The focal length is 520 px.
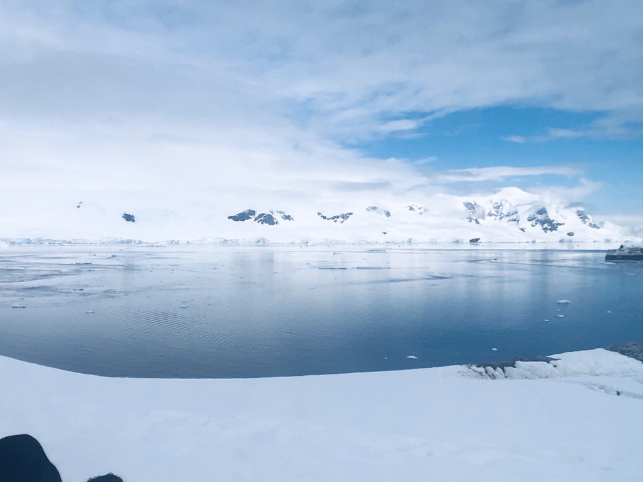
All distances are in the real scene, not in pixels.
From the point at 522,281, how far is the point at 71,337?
24017mm

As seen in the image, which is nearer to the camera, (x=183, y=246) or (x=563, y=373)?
(x=563, y=373)

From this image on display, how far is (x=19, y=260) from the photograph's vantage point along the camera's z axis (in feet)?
118

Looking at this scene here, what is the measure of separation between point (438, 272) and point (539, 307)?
14.3 meters

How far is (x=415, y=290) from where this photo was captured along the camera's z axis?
2337 cm

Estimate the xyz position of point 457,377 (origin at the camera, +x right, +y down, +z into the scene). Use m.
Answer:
(1.81, 1.86, 7.39)

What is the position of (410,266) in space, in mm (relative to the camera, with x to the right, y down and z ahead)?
(6178, 1828, 38517)

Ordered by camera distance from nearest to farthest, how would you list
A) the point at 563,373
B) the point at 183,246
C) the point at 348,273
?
the point at 563,373 → the point at 348,273 → the point at 183,246

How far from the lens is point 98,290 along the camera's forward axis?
65.7ft

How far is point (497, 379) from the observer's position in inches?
291

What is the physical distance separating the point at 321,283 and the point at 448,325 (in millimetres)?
11090

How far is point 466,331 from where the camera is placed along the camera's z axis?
47.6 ft

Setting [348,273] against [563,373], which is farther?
[348,273]

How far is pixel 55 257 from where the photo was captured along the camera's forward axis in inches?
1645

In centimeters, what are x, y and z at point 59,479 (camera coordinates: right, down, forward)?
(-104, 95, 199)

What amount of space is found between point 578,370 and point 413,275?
75.0 ft

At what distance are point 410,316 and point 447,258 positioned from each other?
121 ft

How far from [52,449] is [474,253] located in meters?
66.7

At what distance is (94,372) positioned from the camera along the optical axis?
29.3 ft

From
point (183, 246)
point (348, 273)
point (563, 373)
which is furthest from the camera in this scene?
point (183, 246)

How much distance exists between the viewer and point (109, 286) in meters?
21.8

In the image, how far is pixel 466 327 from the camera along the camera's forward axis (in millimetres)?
15070

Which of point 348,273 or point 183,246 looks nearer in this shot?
point 348,273
